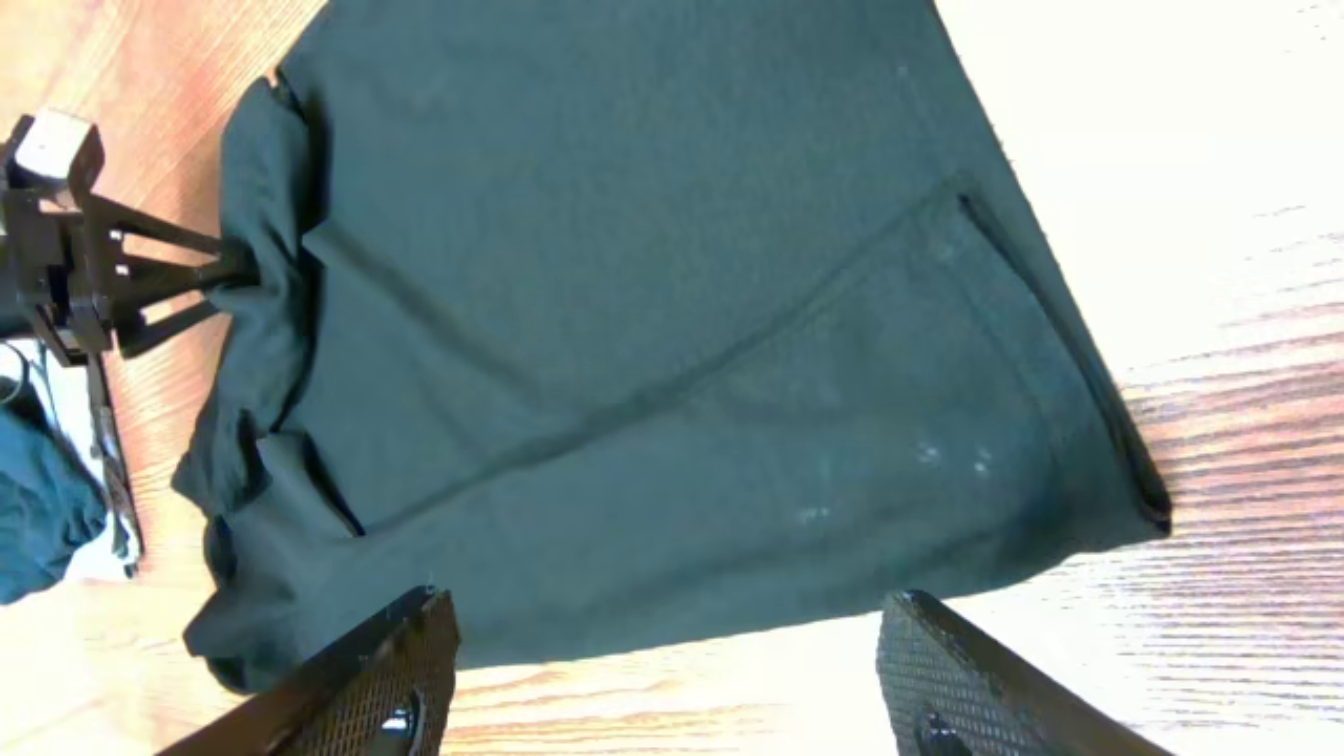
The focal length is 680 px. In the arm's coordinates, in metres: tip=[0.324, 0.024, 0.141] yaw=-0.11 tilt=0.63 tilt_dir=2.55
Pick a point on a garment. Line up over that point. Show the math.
Garment: pixel (664, 385)
Spot straight below the gripper: (924, 426)
Gap right in the picture ≈ -0.103 m
Gap up in the picture ≈ 0.003 m
Picture right, in the arm's axes = (cos(yaw), sin(yaw)) = (cos(-0.11), sin(-0.11)) = (0.994, -0.110)
Picture up, in the arm's axes = (-sin(yaw), cos(yaw)) = (0.110, 0.994)
Move = gap right * picture right + gap up * picture up = -0.103 * (0.994, -0.110) + 0.003 * (0.110, 0.994) = (-0.102, 0.014) m
Target = tip + move = (0.324, 0.024) + (-0.102, 0.014) = (0.222, 0.038) m
Length of the move = sqrt((-0.102)^2 + 0.014^2) = 0.103 m
Lined up to begin with (within 0.02 m)? 0.103 >= 0.02, so no
